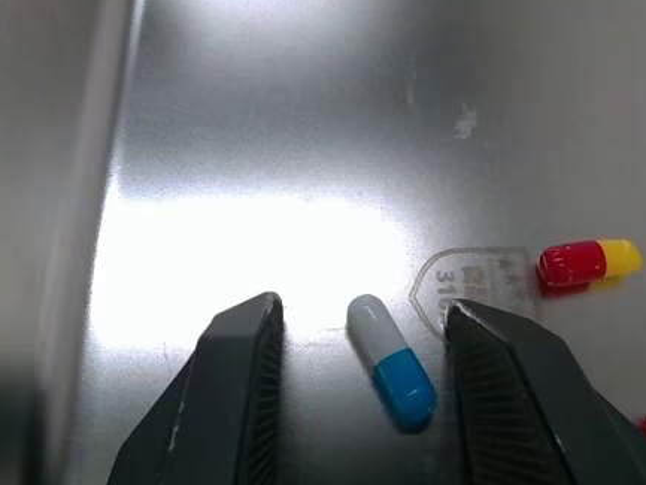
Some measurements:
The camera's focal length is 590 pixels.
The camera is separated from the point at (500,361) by 8 centimetres.
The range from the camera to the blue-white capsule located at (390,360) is 10 centimetres.
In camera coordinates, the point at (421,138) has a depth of 12 centimetres.
